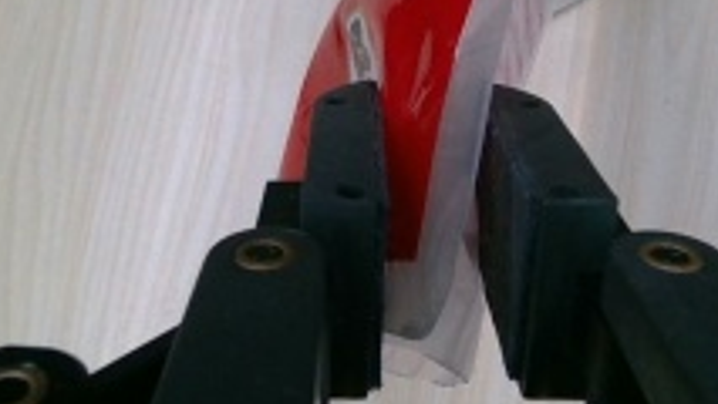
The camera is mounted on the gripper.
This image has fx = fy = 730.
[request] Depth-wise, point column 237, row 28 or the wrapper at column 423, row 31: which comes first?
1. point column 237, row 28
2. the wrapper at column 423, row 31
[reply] 2
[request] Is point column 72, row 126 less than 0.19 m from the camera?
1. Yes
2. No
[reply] 2
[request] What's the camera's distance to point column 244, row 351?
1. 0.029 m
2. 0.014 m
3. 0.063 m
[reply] 3
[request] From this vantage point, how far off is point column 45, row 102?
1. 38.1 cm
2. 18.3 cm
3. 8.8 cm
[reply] 1
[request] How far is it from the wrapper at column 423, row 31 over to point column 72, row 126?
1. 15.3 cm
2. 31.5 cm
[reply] 2
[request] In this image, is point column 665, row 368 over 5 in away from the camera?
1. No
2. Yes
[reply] 1
